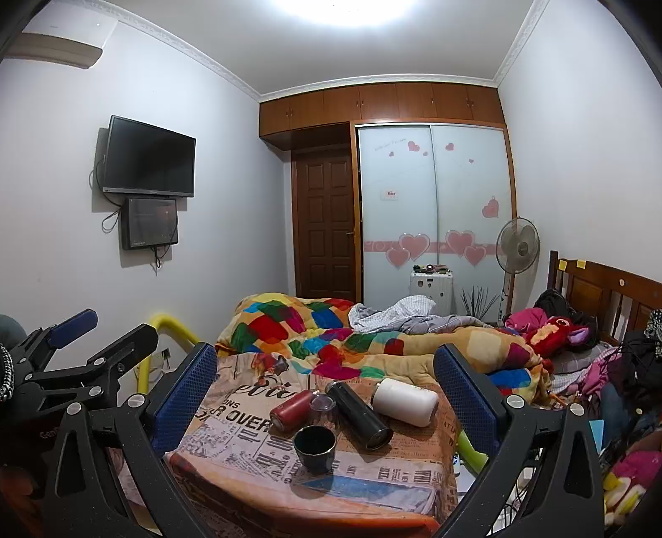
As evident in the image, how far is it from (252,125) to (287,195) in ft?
3.427

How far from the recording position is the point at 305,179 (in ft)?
10.083

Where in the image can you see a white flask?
[406,401]

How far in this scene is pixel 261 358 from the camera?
0.866 meters

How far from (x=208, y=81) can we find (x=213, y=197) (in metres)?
1.055

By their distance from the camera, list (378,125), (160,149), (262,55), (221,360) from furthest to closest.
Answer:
1. (378,125)
2. (262,55)
3. (160,149)
4. (221,360)

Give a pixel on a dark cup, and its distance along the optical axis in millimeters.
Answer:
[314,449], 386 millimeters

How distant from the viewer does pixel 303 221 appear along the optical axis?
3.156 metres

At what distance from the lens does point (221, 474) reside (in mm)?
343

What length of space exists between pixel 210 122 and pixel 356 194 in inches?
57.18

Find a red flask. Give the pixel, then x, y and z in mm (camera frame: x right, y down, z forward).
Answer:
[291,409], at (-81, 298, 486)

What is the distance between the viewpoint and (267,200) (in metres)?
2.743

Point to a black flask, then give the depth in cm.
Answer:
[358, 416], 45.6 cm

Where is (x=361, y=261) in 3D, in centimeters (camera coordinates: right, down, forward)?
(29.2, -6.9, 243.6)

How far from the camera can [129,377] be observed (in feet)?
3.490

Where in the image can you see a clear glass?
(323, 405)

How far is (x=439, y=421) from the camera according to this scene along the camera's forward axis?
47.0 cm

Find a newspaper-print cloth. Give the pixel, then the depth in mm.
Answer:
[231,449], 415 mm

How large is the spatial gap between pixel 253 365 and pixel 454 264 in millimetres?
1970

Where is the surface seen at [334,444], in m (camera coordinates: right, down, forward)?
(0.008, 0.284, 0.350)

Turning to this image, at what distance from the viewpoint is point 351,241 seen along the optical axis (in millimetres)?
3012

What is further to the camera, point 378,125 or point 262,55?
point 378,125

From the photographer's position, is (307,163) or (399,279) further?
(307,163)
